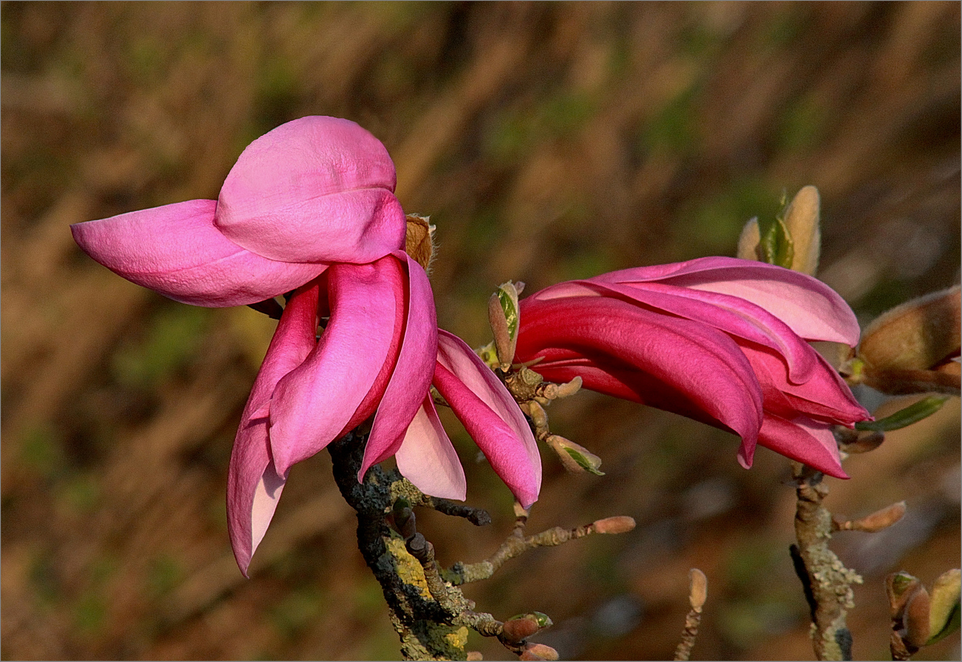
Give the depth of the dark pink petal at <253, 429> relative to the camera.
It's roughly 15 inches from the lens.
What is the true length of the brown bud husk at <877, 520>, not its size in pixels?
Around 1 inch long.
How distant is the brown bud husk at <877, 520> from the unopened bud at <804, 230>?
4 inches
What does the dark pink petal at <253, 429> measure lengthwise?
Approximately 3 inches.
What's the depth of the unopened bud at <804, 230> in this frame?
It's 20 inches away.
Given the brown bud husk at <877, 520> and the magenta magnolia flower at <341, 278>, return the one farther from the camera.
I'd go with the brown bud husk.
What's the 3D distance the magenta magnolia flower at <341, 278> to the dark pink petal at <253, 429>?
Estimated: 2 inches.
